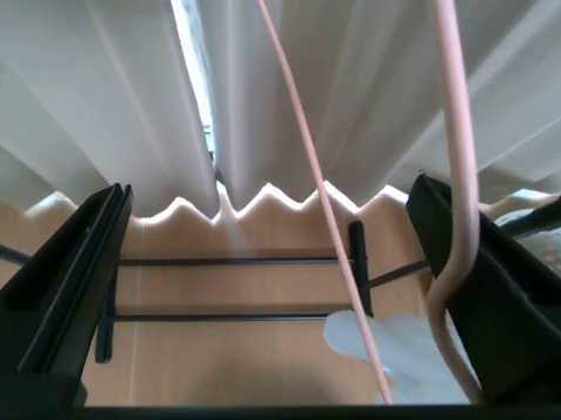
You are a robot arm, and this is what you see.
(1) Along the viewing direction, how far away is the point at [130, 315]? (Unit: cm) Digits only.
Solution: 104.8
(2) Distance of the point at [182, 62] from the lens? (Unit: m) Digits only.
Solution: 0.533
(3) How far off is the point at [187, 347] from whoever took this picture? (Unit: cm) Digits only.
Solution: 104.1
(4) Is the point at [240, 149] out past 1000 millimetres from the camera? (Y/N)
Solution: N.
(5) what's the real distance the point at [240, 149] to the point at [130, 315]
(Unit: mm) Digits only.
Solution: 605
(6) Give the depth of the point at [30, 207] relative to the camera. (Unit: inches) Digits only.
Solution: 44.1
